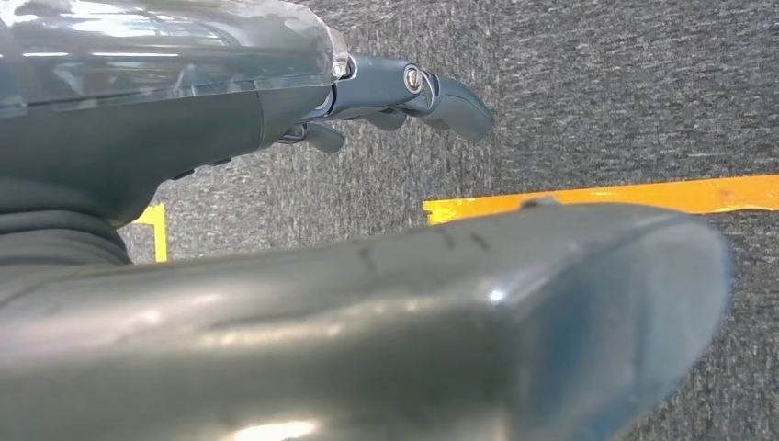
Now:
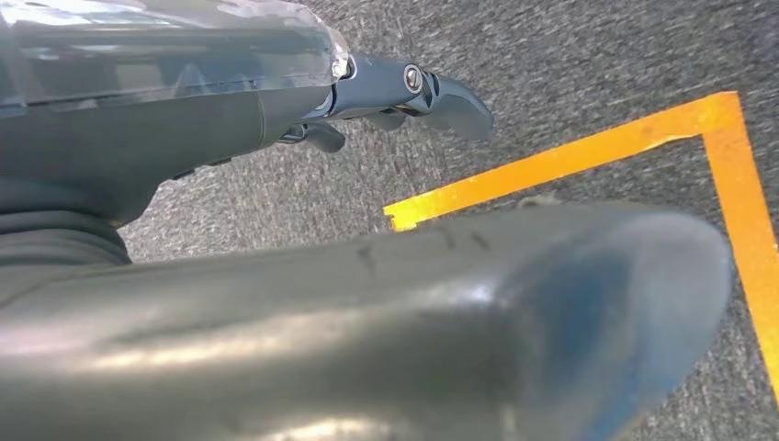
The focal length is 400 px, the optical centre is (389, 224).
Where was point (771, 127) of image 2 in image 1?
out of view
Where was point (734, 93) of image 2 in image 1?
out of view
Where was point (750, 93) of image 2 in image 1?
out of view
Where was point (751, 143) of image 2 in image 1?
out of view
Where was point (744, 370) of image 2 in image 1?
out of view
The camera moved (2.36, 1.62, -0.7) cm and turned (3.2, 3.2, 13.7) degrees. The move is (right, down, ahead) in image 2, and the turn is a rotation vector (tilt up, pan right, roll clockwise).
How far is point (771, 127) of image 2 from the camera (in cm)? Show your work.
Same point in image 1: out of view, so can't triangulate
Estimated depth ≈ 39.6 cm
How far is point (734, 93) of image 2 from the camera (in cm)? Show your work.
Same point in image 1: out of view, so can't triangulate
Estimated depth ≈ 40.2 cm
